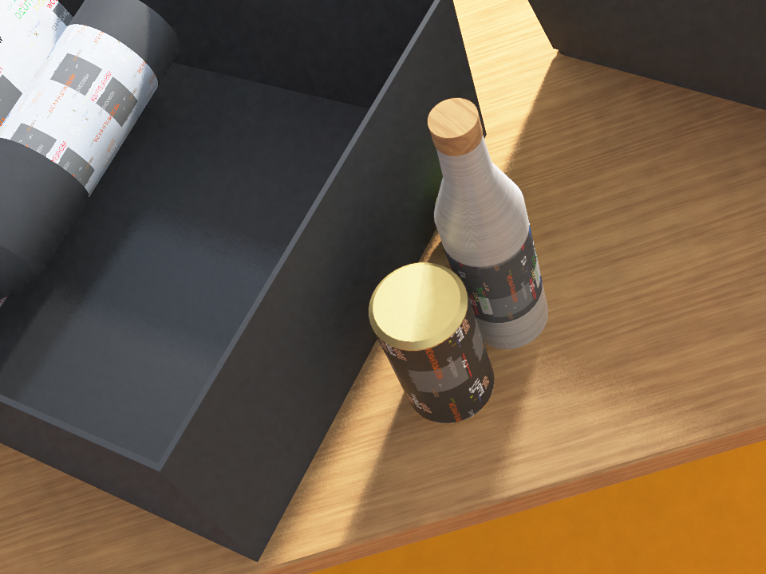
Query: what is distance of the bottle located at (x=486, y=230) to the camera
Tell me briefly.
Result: 68.4 cm from the camera.
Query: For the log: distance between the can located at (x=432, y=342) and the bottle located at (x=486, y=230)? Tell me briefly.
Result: Just about 7.8 cm.
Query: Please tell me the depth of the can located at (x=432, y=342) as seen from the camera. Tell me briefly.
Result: 68.5 cm from the camera.
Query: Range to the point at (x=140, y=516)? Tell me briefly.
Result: 80.6 cm, roughly.
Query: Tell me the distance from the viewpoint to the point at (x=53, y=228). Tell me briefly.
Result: It's 85.6 cm away.
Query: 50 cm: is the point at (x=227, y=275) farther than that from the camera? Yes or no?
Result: yes
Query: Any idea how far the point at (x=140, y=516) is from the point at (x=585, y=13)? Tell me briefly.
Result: About 51.2 cm, straight-line.
